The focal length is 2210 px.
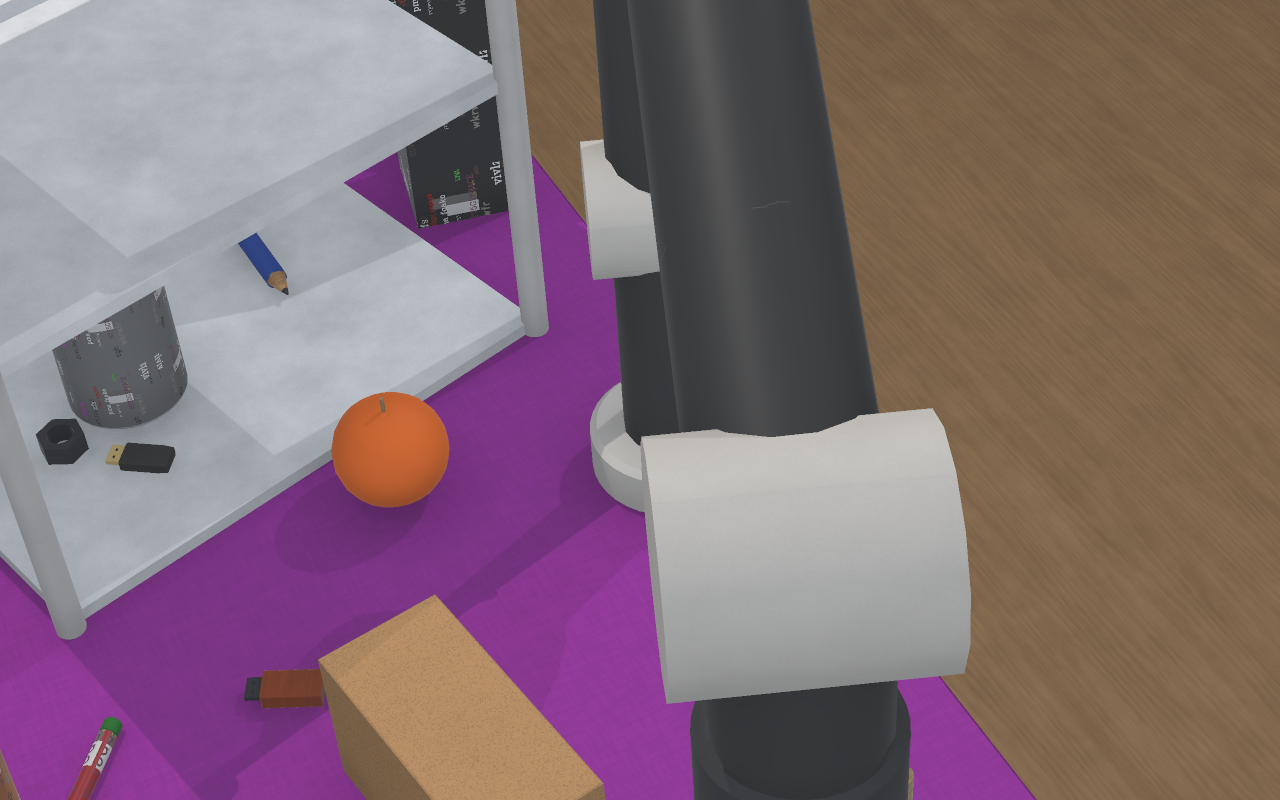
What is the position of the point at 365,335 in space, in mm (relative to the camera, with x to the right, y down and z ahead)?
(-175, -41, 1404)

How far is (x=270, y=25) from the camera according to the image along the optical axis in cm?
132.4

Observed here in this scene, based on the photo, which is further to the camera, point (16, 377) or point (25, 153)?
point (16, 377)

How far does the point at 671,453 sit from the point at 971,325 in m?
2.046

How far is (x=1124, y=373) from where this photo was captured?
2.524 metres

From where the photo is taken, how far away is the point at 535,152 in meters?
2.870

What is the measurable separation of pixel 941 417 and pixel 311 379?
123.7 cm

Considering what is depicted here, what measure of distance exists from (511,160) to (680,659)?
2.521ft

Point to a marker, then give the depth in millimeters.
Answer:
(265, 263), 1438 millimeters

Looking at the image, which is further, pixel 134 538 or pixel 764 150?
pixel 134 538

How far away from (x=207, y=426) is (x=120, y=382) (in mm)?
61

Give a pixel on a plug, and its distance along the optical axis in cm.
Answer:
(287, 688), 119.9 cm

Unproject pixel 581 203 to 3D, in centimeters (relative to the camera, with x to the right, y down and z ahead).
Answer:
(-7.4, -24.8, 279.1)

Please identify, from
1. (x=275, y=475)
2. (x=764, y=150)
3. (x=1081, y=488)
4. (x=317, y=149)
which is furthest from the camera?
(x=1081, y=488)

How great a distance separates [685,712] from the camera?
1188 mm

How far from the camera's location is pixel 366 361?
1386 mm

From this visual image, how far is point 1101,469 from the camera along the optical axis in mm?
2418

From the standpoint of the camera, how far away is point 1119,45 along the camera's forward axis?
2.979 m

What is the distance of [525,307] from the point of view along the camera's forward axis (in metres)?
1.392
